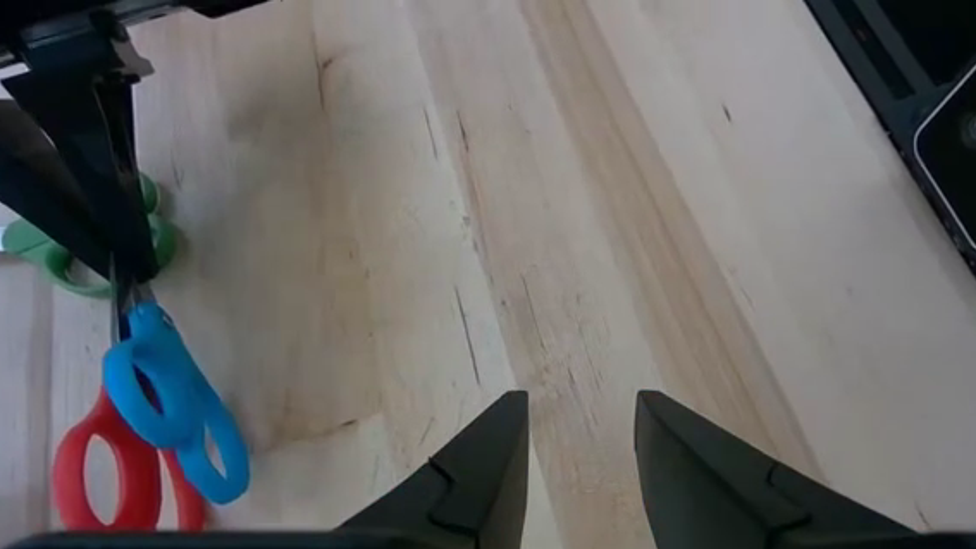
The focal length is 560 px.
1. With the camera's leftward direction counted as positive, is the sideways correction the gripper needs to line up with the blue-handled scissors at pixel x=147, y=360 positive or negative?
Positive.
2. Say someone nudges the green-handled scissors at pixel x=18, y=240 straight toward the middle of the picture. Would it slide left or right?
Right.
